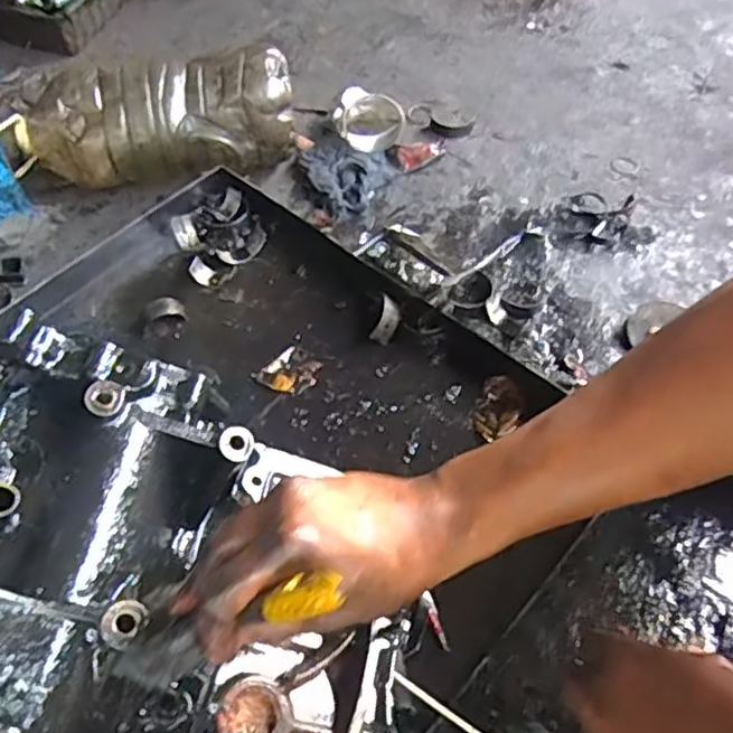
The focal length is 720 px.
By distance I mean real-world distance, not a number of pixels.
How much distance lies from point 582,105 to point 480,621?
0.901 m

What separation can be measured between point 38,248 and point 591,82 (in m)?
0.956

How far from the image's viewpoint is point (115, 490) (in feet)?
1.345

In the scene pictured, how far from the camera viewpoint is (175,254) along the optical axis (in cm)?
101.0

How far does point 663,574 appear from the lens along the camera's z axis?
2.471 ft

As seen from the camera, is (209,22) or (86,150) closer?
(86,150)

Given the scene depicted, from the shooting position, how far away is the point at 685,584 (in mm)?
749

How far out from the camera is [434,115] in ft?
3.896

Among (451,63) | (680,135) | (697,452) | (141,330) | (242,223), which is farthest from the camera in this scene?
(451,63)

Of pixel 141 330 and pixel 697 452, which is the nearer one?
pixel 697 452

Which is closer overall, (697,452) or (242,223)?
(697,452)

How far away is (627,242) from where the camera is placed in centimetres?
101.8

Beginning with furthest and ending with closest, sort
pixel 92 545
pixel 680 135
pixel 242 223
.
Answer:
pixel 680 135 → pixel 242 223 → pixel 92 545

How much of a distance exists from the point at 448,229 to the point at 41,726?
2.710 ft

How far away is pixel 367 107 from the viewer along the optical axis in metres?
1.112

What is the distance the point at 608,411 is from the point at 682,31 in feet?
4.326

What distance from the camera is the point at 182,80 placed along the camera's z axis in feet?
3.251

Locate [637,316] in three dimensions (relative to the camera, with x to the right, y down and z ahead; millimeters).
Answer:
(353, -66, 936)

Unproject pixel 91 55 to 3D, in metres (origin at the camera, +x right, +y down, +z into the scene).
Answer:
(-0.501, -0.566, 1.309)

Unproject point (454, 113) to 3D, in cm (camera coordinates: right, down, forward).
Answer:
(14.8, -42.3, 119.6)

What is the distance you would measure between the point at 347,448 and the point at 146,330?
309 mm

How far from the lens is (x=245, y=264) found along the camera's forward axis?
98.6cm

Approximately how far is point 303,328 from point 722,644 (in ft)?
1.902
